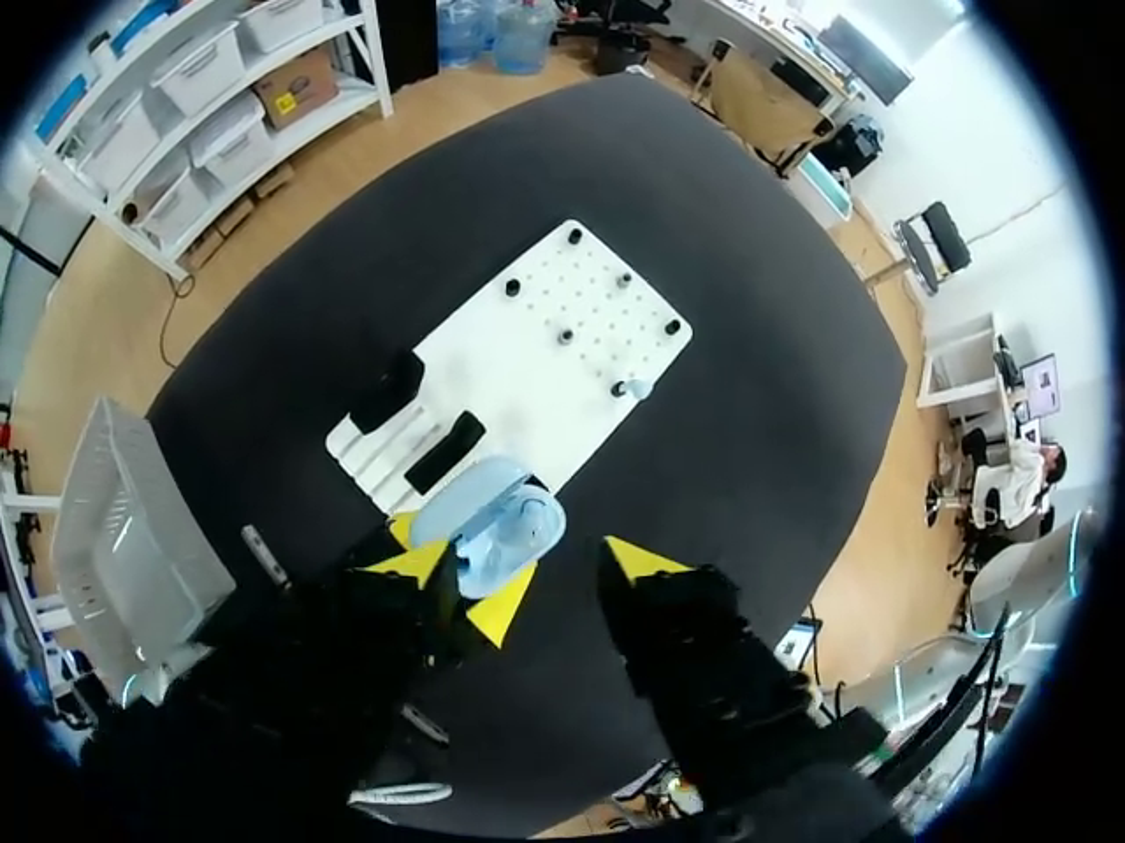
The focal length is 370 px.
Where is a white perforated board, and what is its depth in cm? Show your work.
Location: (540, 396)
Edge pixels: (441, 323), (582, 464)
Size in pixels = √((582 − 441)² + (464 − 323)²) = 199 px
True size ≈ 15.9 cm
Depth = focal length × true size / size in pixels = 370 × 15.9 / 199 = 29.6 cm
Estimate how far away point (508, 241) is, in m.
0.312
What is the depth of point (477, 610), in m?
0.123
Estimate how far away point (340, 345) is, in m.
0.279
